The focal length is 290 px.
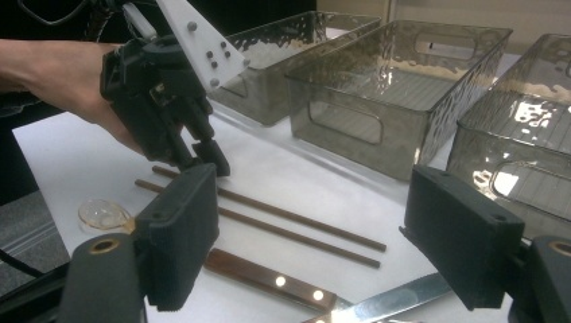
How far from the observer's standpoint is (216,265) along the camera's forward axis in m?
0.21

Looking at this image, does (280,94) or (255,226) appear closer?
(255,226)

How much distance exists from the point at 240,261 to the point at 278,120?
0.21m

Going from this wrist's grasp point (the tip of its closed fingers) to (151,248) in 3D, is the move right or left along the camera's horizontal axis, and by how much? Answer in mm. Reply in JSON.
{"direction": "left", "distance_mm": 38}

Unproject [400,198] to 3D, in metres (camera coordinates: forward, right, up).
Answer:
(0.260, 0.103, -0.033)

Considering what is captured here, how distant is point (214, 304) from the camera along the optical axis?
19.9cm

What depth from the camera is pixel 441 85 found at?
422 millimetres

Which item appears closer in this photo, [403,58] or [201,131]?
[201,131]

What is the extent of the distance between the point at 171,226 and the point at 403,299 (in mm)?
170

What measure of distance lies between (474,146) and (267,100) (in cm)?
22.5

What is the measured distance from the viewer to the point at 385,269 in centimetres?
20.8

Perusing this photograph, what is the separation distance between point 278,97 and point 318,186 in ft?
0.45

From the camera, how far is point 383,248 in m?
0.22

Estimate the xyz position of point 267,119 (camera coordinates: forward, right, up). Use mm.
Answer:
(372, -22, 54)

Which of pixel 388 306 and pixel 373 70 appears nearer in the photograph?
pixel 388 306

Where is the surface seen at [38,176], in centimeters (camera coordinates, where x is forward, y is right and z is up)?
(33.7, -28.6, -1.8)

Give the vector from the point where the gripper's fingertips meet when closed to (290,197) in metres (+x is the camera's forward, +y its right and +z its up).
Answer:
(0.162, -0.004, -0.027)

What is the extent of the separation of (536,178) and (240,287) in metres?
0.22

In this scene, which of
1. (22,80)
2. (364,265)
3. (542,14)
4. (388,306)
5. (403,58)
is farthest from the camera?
(542,14)

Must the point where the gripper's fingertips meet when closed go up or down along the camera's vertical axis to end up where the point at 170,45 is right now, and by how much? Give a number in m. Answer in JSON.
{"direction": "up", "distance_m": 0.087}

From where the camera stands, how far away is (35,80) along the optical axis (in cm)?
24.2

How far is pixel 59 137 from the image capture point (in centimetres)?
40.5

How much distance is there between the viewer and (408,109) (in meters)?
0.23

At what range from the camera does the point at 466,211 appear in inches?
2.98

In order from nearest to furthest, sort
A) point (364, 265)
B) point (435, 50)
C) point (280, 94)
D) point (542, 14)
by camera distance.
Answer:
point (364, 265), point (280, 94), point (435, 50), point (542, 14)

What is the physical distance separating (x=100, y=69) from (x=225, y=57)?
108 mm

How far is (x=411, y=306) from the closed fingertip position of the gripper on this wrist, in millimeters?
125
